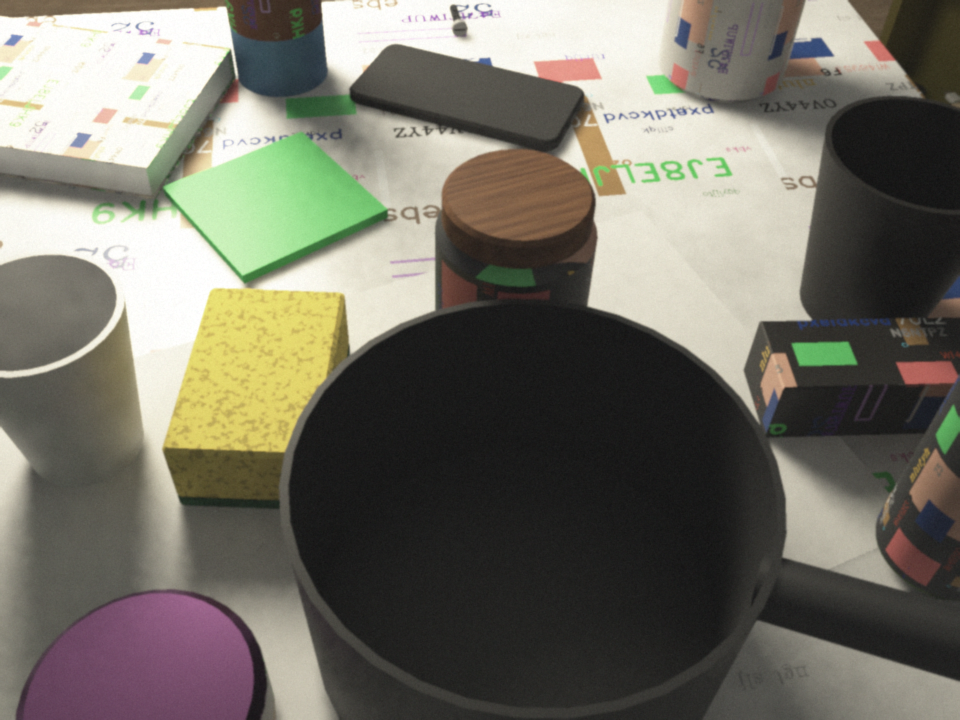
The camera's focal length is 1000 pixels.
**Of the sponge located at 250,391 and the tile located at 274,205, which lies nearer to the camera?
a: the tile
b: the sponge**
b

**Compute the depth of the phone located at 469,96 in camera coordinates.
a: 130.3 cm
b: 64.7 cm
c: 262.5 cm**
b

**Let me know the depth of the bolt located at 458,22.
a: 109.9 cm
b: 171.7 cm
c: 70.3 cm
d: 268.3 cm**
c

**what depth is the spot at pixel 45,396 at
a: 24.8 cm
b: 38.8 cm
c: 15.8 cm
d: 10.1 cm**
b

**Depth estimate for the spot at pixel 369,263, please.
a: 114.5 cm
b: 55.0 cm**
b

